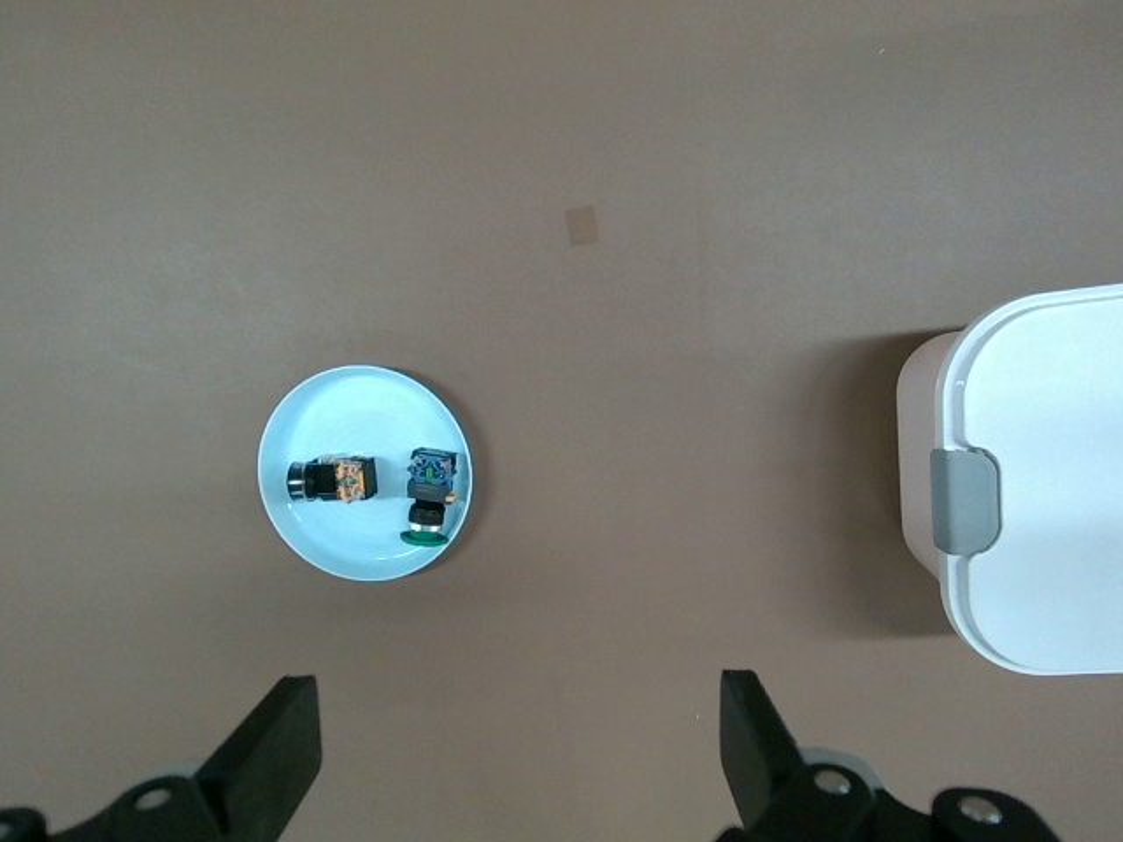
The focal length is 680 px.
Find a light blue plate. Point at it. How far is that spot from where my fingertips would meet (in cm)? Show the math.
Where the fingertips would meet: at (524, 685), depth ~ 16.4 cm
Light blue plate: at (364, 411), depth ~ 57.9 cm
Forward = object depth - fingertip depth = 57.9 - 16.4 = 41.5 cm
Right of the fingertips ~ -16.3 cm
Down from the fingertips ~ -7.7 cm
Total distance = sqrt(forward**2 + right**2 + down**2) = sqrt(41.5**2 + (-16.3)**2 + (-7.7)**2) = 45.2 cm
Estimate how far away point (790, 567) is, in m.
0.572
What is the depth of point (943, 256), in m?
0.532
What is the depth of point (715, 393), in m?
0.558
